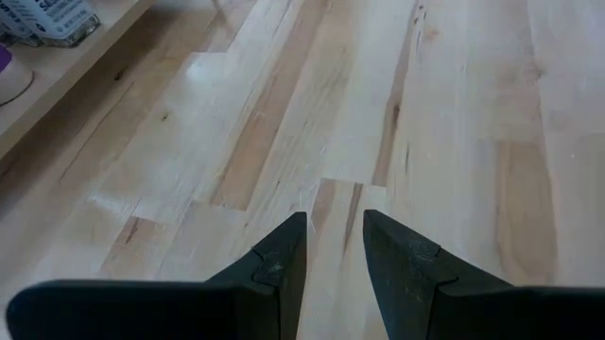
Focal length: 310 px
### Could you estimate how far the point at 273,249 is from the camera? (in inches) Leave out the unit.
2.9

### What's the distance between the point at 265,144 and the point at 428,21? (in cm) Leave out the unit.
18.7

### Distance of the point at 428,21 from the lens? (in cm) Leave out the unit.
27.4

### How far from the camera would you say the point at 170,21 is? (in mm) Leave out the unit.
361

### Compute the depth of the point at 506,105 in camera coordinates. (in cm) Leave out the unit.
21.1

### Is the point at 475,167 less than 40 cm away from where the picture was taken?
Yes

